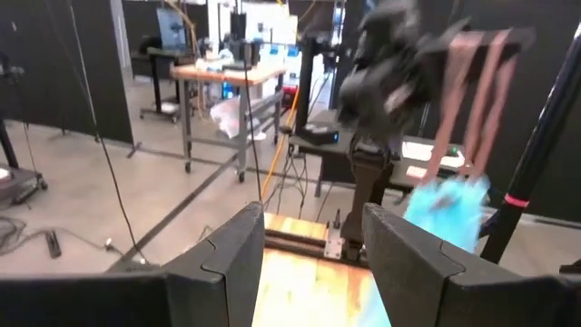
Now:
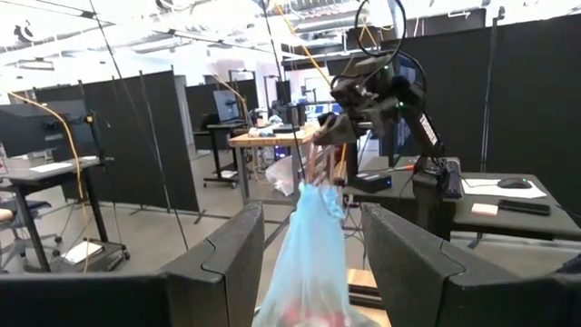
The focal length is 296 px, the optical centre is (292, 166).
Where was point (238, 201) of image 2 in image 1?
[178, 137]
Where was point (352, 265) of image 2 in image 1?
[289, 214]
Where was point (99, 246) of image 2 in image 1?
[7, 172]
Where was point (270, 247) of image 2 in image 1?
[209, 188]
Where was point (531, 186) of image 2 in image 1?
[459, 156]
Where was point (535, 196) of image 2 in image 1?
[460, 165]
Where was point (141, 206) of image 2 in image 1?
[62, 131]
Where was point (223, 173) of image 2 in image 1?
[163, 106]
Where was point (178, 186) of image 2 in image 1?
[109, 114]
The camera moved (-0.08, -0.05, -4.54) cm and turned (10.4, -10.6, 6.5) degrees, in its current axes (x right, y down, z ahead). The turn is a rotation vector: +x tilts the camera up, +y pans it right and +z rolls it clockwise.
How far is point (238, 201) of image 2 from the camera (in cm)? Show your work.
Same point in image 1: (178, 137)
Lens distortion: small
Without the rotation = (178, 137) rotated by (-10.4, 10.6, -6.5) degrees = (238, 200)
Parallax in y = 200 - 201 = -1 px, too small to triangulate
Depth by eye ≈ 394.2 cm
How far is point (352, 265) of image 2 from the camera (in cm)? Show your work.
Same point in image 1: (289, 214)
Lens distortion: small
Without the rotation = (289, 214) rotated by (-10.4, 10.6, -6.5) degrees = (355, 270)
Parallax in y = 270 - 265 = 5 px, too small to triangulate
Depth by eye ≈ 233.6 cm
